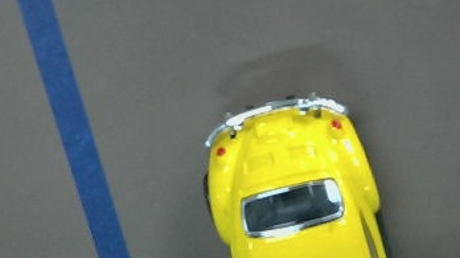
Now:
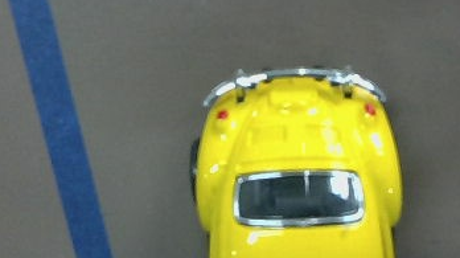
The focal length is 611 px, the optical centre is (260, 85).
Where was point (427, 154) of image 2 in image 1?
[384, 152]
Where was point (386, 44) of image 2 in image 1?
[346, 63]
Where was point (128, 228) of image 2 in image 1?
[139, 224]
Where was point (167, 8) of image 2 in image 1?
[163, 41]
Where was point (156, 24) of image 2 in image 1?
[154, 54]
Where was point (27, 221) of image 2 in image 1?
[53, 222]
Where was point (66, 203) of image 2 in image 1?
[86, 205]
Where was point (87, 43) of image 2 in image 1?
[98, 72]
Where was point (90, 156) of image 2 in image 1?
[104, 166]
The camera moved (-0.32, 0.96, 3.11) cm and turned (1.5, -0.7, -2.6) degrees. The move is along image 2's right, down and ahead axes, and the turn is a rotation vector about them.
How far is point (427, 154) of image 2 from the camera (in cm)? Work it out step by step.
In image 1: (384, 152)
Lens distortion: small
Without the rotation = (384, 152) rotated by (-1.5, 0.7, 2.6) degrees = (389, 174)
Parallax in x = 389 - 427 = -38 px
Pixels from centre = 389 - 260 = 129 px
Depth = (focal length · move right - pixels from centre · move ahead) / parallax = (611 · (-0.32) - 129 · 3.11) / (-38) = (-195.52 - 401.19) / (-38) = -596.71 / (-38) = 15.7 cm
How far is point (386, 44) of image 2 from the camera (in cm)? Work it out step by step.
In image 1: (346, 63)
Lens distortion: small
Without the rotation = (346, 63) rotated by (-1.5, 0.7, 2.6) degrees = (354, 83)
Parallax in y = 83 - 44 = 39 px
Pixels from centre = 83 - 85 = -2 px
Depth = (focal length · move down - pixels from centre · move ahead) / parallax = (611 · 0.96 - (-2) · 3.11) / 39 = (586.56 - (-6.22)) / 39 = 592.78 / 39 = 15.2 cm
